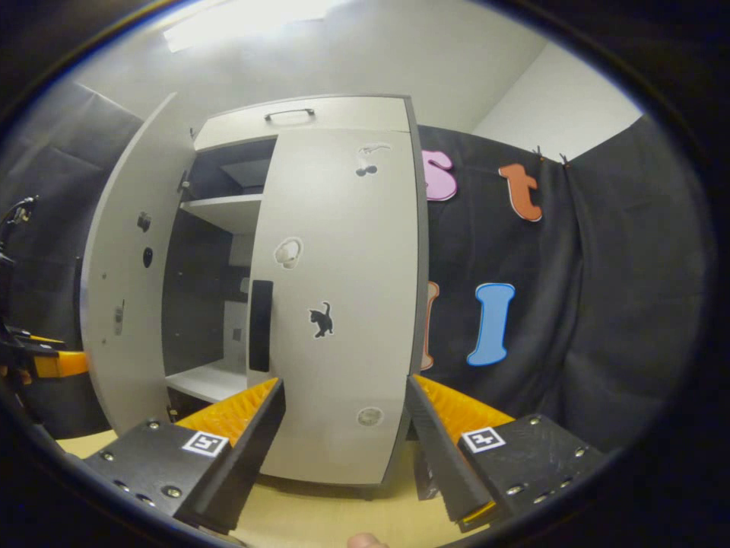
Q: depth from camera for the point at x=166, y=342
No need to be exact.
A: That's 37 cm.
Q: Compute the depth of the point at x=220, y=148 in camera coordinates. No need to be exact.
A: 41 cm, roughly.
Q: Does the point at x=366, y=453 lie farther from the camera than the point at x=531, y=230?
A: no
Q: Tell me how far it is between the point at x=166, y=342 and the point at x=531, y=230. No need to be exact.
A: It's about 115 cm.
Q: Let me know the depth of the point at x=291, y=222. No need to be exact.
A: Somewhere near 38 cm.
